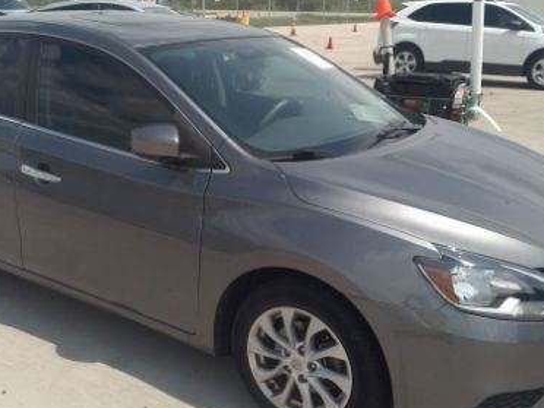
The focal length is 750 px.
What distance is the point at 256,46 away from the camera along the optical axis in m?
4.13

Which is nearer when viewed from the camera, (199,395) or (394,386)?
(394,386)

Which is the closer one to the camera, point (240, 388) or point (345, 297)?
point (345, 297)

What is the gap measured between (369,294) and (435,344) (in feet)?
0.95

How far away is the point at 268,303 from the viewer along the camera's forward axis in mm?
3080

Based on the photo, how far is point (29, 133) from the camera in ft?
12.6

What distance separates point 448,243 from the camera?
2.77 metres

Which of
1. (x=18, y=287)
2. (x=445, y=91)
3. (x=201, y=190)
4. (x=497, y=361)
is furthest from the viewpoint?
(x=445, y=91)

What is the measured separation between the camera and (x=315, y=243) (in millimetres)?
2883

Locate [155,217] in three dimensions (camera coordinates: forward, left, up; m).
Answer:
(3.34, 0.53, -0.06)

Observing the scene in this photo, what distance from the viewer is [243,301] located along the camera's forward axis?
10.6 feet

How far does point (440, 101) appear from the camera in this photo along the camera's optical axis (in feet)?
25.9

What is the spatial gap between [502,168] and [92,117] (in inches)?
77.5

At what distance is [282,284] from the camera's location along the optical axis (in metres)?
3.02

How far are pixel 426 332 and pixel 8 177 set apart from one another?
2364 millimetres

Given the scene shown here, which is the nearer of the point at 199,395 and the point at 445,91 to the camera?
the point at 199,395

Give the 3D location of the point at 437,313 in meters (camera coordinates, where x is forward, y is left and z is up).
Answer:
(2.69, -0.59, -0.39)

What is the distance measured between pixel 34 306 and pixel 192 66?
1.81 meters

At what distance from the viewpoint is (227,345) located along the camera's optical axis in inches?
133

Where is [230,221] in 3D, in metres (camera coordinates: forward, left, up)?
(3.12, 0.18, -0.07)

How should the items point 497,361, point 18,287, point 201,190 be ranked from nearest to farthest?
point 497,361
point 201,190
point 18,287

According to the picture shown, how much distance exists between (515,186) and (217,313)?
55.8 inches

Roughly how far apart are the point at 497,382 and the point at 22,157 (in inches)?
99.9
